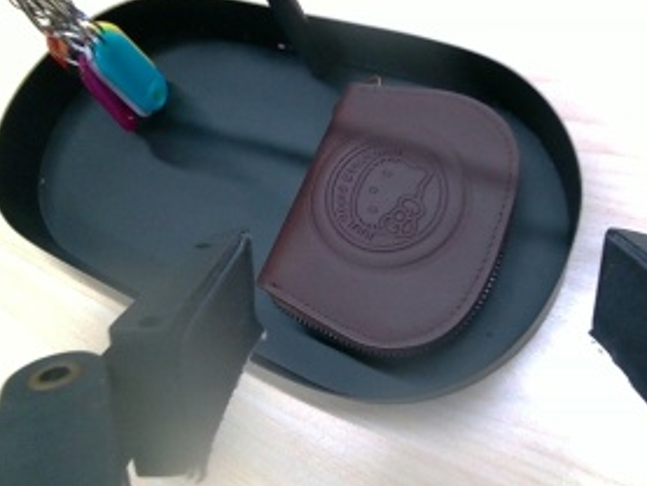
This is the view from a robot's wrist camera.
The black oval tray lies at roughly 26.8 centimeters from the camera.
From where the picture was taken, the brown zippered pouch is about 19.1 centimeters away.
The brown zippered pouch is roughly 8.2 centimeters across.
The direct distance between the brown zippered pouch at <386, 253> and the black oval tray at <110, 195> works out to 16.7 centimeters.
